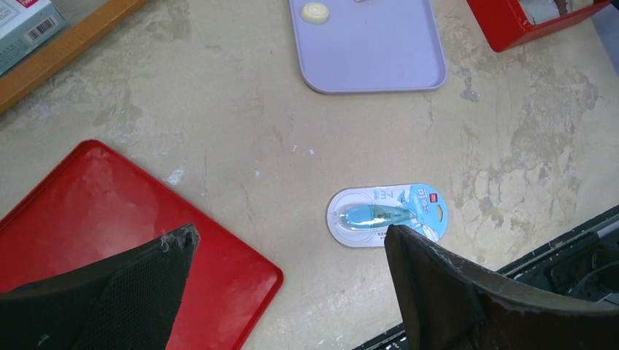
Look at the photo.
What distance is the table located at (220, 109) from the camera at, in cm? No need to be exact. 36cm.
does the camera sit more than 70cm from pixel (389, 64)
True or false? False.
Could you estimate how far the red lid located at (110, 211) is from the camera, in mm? 310mm.
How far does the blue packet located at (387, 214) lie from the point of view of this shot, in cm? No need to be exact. 37cm.
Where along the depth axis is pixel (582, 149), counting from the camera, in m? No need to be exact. 0.51m.
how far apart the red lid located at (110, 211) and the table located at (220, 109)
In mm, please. 156mm.
